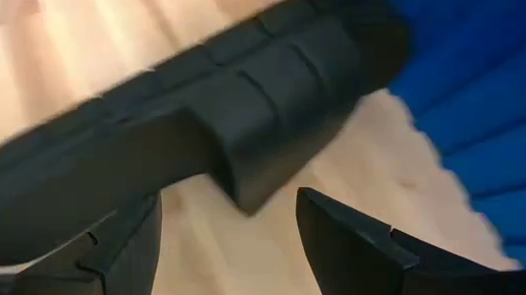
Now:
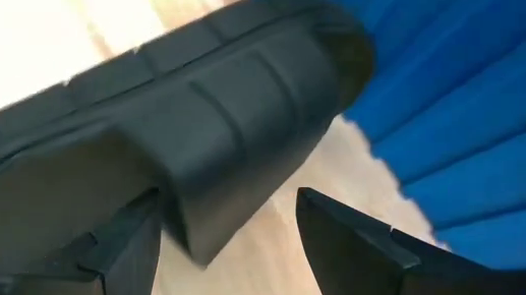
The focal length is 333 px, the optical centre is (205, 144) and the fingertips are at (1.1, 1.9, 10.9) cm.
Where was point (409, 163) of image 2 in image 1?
[448, 135]
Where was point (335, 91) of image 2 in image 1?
[362, 75]
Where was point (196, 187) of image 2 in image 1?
[243, 153]
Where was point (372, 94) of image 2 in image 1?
[414, 69]
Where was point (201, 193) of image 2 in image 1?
[247, 157]
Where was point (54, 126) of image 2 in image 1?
[141, 105]
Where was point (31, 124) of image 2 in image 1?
[125, 103]
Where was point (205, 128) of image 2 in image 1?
[249, 107]
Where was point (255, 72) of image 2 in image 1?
[292, 62]
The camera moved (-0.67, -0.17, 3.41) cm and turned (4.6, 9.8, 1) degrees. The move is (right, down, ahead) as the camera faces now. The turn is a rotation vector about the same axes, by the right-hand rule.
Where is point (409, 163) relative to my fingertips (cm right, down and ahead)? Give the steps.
Same point in image 1: (448, 135)
Lens distortion: small
Without the rotation = (448, 135) rotated by (-4.6, -9.8, -1) degrees = (370, 158)
Shift in x = 370 − 409 = -39 px
Pixels from centre = 370 − 205 = 165 px
Depth = (focal length × move right − pixels from centre × move ahead) ÷ shift = (333 × (-0.67) − 165 × 3.41) ÷ (-39) = (-223.11 − 562.65) ÷ (-39) = -785.76 ÷ (-39) = 20.1 cm
Right of the camera = (x − centre x) × depth ÷ focal length = (409 − 205) × 20.1 ÷ 333 = 12.3 cm
Down from the camera = (y − centre y) × depth ÷ focal length = (163 − 144) × 20.1 ÷ 333 = 1.1 cm
From the fingertips = (right, down, depth) − fingertips = (12.3, 1.1, 20.1) − (1.1, 1.9, 10.9) = (11.2, -0.8, 9.2) cm
Is that point where the fingertips would close? no
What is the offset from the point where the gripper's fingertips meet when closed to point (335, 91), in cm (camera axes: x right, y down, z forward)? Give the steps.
Same point in image 1: (362, 75)
Lens distortion: small
Without the rotation = (362, 75) rotated by (-4.6, -9.8, -1) degrees = (295, 104)
Shift in x = 295 − 335 = -40 px
Pixels from centre = 295 − 205 = 90 px
Depth = (focal length × move right − pixels from centre × move ahead) ÷ shift = (333 × (-0.67) − 90 × 3.41) ÷ (-40) = (-223.11 − 306.9) ÷ (-40) = -530.01 ÷ (-40) = 13.3 cm
Right of the camera = (x − centre x) × depth ÷ focal length = (335 − 205) × 13.3 ÷ 333 = 5.2 cm
Down from the camera = (y − centre y) × depth ÷ focal length = (91 − 144) × 13.3 ÷ 333 = -2.1 cm
From the fingertips = (right, down, depth) − fingertips = (5.2, -2.1, 13.3) − (1.1, 1.9, 10.9) = (4.1, -4.0, 2.4) cm
Is that point where the fingertips would close? no
